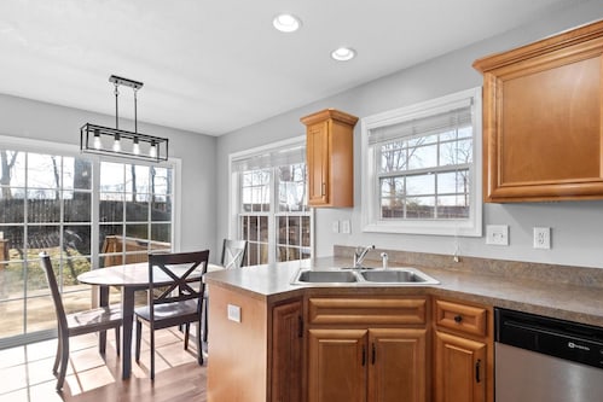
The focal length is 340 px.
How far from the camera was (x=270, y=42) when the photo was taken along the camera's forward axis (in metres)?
2.43

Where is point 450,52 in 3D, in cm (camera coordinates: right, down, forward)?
(107, -106, 244)

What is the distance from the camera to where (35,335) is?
3592mm

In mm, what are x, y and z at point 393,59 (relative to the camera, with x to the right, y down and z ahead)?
(697, -1053, 2597)

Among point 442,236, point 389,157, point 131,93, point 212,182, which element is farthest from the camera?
point 212,182

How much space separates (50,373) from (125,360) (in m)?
0.63

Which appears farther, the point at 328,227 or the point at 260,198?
the point at 260,198

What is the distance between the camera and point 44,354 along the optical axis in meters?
3.23

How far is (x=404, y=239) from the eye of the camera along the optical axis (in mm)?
2672

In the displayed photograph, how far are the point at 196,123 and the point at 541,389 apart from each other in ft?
14.0

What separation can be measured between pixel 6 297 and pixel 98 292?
3.31 ft

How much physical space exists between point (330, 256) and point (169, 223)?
7.99ft

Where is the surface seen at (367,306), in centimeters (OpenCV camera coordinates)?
(36, 57, 180)

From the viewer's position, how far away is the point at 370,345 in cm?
179

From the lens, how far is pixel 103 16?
2187 millimetres

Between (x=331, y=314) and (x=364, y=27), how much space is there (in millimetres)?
1755

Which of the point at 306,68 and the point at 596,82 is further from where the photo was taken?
the point at 306,68

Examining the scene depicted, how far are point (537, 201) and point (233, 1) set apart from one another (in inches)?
77.5

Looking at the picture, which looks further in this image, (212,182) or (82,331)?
(212,182)

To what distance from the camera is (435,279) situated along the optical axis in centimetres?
196

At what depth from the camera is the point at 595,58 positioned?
1560 millimetres

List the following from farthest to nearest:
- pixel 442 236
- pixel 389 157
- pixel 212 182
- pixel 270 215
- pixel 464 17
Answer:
pixel 212 182 > pixel 270 215 > pixel 389 157 > pixel 442 236 > pixel 464 17

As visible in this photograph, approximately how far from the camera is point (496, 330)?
1501 mm
